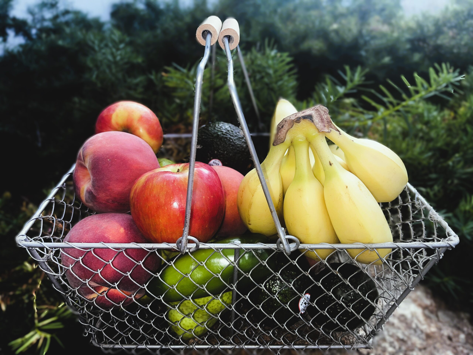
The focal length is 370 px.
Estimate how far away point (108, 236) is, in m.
0.318
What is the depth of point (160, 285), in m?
0.316
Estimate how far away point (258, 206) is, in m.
0.310
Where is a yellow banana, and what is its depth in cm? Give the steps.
Position in the image: (351, 206)
Edges: (314, 134), (381, 262)
Apparent size = sqrt((381 - 314)**2 + (262 - 134)**2) = 144 px
Real size ~ 11.1 cm
Distance from the camera = focal length * real size / apparent size = 370 * 11.1 / 144 = 28.5 cm
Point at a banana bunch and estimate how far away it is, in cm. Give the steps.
Position in the image: (323, 184)
Edges: (268, 155), (390, 229)
Apparent size = sqrt((390 - 268)**2 + (229 - 155)**2) = 143 px
Real size ~ 11.6 cm
Distance from the camera = focal length * real size / apparent size = 370 * 11.6 / 143 = 30.0 cm
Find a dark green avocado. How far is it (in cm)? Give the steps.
Position in the image: (282, 291)
Edges: (266, 325), (300, 253)
Apparent size = sqrt((300 - 266)**2 + (325 - 253)**2) = 80 px
Real size ~ 6.7 cm
Distance from the camera = focal length * real size / apparent size = 370 * 6.7 / 80 = 31.0 cm
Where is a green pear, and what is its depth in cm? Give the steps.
Position in the image: (197, 314)
Edges: (171, 327), (231, 297)
Apparent size = sqrt((231 - 171)**2 + (327 - 297)**2) = 67 px
Real size ~ 5.9 cm
Distance from the camera = focal length * real size / apparent size = 370 * 5.9 / 67 = 32.6 cm
